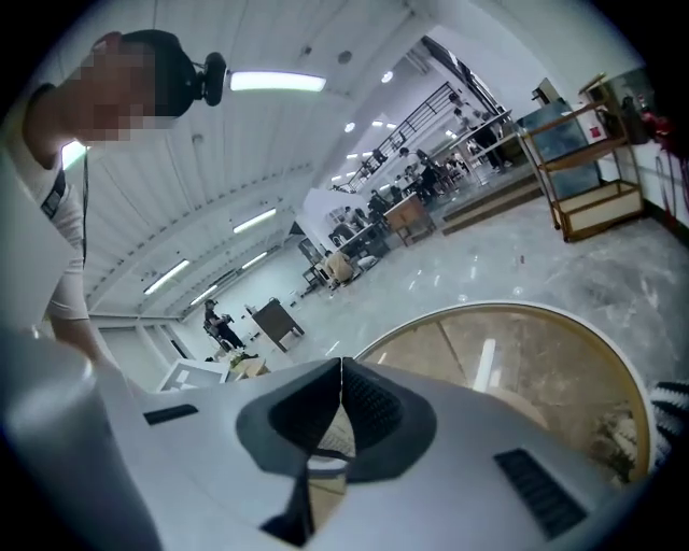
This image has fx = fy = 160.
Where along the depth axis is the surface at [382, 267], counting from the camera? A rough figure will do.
Its depth is about 2.79 m.

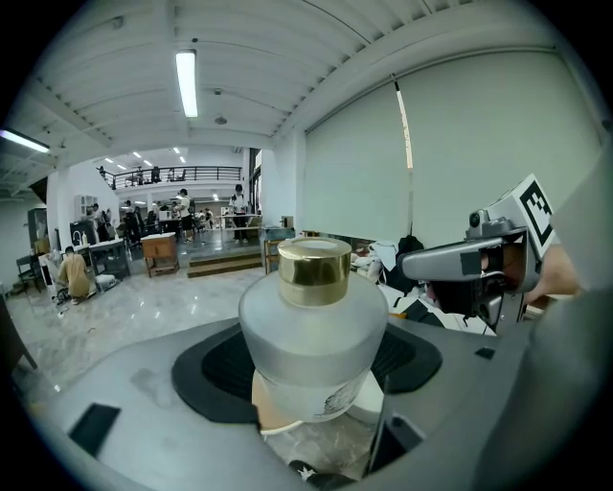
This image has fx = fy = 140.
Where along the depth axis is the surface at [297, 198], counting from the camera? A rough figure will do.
Its depth is about 2.37 m.

